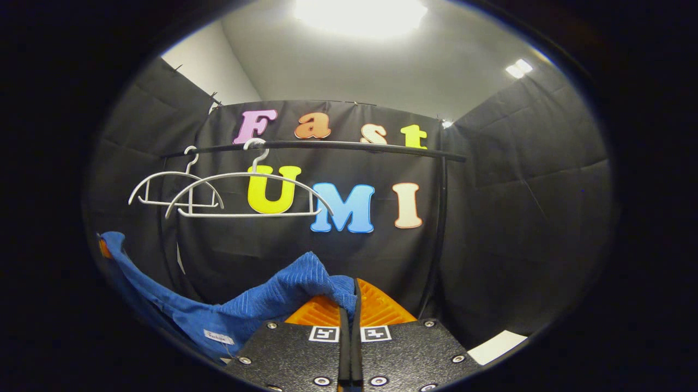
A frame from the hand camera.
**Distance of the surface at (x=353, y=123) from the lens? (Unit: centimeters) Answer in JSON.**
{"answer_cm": 105.8}

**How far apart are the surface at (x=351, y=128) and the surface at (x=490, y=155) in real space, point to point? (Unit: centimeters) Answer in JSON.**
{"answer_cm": 85.5}

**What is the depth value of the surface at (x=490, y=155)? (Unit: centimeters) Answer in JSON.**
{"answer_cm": 66.7}

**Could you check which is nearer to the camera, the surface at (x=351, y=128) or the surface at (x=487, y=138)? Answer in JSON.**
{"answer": "surface at (x=487, y=138)"}

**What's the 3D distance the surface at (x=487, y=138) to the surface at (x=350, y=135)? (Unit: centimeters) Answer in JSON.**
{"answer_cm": 83.1}

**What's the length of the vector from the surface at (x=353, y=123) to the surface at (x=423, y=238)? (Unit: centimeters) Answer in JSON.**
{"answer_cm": 94.9}

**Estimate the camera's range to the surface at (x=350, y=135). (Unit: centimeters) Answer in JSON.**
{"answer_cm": 104.5}

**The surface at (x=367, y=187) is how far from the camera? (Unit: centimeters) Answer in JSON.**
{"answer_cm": 102.0}

